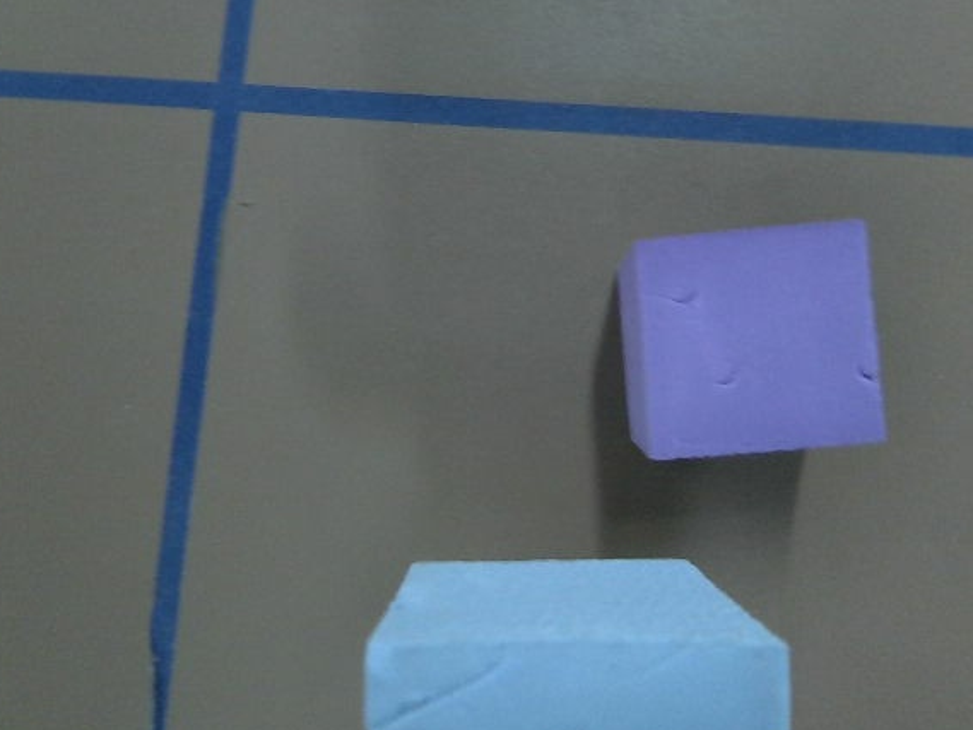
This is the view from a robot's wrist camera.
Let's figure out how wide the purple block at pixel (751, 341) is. Approximately 2.6 in.
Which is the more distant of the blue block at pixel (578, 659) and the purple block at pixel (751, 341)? It's the purple block.
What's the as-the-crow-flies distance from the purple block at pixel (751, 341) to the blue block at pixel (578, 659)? The distance is about 4.7 in.
